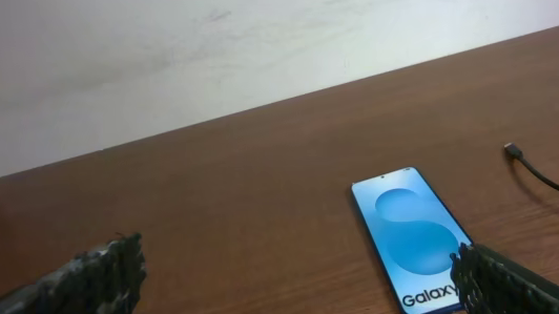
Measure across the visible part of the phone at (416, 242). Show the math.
Real size ≈ 7.5 cm
Opposite edges: (379, 258), (458, 226)
Apparent size = √((458 − 379)² + (258 − 226)²) = 85 px
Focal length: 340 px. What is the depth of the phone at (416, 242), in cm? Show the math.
Depth = focal length × real size / apparent size = 340 × 7.5 / 85 = 30.0 cm
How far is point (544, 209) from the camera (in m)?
0.293
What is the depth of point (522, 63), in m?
0.530
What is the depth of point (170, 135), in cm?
61.9
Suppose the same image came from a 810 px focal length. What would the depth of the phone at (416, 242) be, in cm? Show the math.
Depth = focal length × real size / apparent size = 810 × 7.5 / 85 = 71.5 cm
